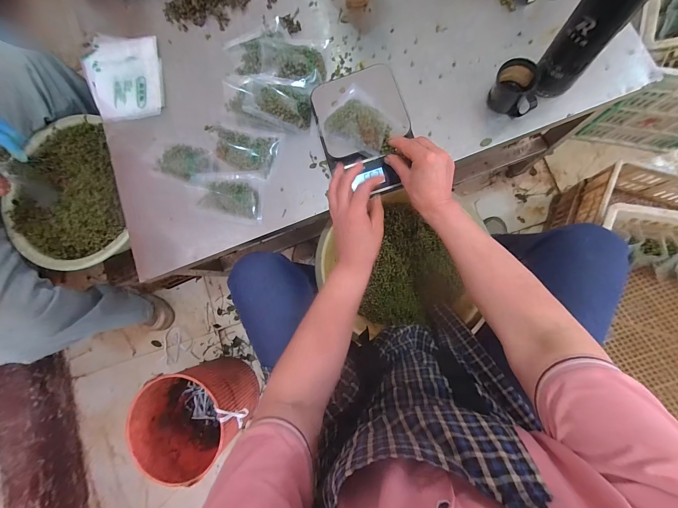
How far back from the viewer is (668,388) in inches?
25.59

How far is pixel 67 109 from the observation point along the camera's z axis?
0.771 m

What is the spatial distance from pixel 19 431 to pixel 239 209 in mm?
1159

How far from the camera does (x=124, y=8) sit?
67.3cm

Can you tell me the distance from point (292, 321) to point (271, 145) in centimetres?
33.6

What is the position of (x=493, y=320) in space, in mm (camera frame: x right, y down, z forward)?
(189, 82, 349)

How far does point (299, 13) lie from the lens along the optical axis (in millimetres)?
600

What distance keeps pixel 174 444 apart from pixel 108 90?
92.6cm

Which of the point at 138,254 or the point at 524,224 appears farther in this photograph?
the point at 524,224

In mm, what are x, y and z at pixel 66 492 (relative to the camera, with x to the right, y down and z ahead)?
(-930, 816, 976)

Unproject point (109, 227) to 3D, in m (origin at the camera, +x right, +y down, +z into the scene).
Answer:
(-0.552, -0.064, 0.687)

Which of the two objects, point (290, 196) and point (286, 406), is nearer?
point (286, 406)

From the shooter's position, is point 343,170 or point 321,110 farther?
point 321,110

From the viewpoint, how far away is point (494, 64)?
523 mm

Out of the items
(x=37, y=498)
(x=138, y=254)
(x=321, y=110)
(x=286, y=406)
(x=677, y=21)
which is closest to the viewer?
(x=286, y=406)

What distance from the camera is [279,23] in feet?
1.883

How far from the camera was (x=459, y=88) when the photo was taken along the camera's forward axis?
526 millimetres

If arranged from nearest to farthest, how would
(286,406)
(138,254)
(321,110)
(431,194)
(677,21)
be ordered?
(286,406), (431,194), (321,110), (138,254), (677,21)

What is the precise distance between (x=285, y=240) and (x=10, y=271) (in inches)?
25.01

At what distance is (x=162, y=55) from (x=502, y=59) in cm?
69.7

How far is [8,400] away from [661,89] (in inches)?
81.00

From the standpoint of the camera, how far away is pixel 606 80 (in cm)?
49.8

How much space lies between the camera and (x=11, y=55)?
644 mm
